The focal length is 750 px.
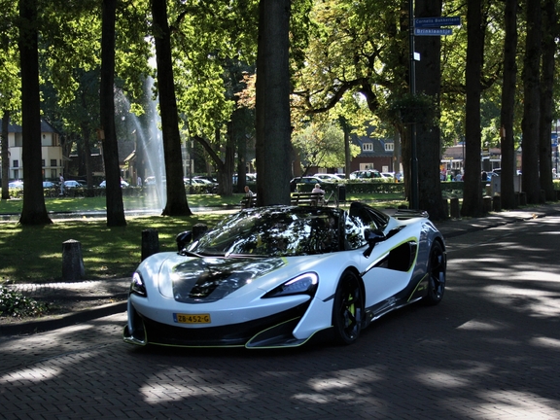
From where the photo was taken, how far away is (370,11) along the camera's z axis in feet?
98.1

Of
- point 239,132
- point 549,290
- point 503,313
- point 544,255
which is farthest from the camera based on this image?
point 239,132

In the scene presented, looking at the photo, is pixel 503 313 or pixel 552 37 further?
pixel 552 37

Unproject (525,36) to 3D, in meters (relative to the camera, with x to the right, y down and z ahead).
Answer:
(13.03, -9.21, 40.08)

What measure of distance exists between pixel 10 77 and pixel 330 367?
31.3 m

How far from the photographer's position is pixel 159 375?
660 cm

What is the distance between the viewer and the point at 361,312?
7867mm

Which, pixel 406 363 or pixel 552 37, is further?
pixel 552 37

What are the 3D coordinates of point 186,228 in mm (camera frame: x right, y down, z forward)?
(-2917, 589, 23442)

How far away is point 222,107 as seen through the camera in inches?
1445

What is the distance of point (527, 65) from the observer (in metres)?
35.7

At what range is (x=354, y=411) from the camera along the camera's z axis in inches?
215

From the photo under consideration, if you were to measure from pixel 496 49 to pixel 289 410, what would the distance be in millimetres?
37839

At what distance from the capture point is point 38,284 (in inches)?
483

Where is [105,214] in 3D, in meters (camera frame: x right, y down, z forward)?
(-8.39, 0.21, 36.22)

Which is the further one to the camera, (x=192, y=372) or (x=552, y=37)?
(x=552, y=37)

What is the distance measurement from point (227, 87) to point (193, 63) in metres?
19.7

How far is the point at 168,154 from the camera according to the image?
28.9 meters

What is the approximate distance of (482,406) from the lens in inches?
220

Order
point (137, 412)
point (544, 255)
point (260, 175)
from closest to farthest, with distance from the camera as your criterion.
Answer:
point (137, 412), point (544, 255), point (260, 175)

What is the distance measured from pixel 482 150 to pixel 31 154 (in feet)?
78.0

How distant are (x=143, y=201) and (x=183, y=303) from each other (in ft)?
153

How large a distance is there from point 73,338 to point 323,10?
3036 centimetres
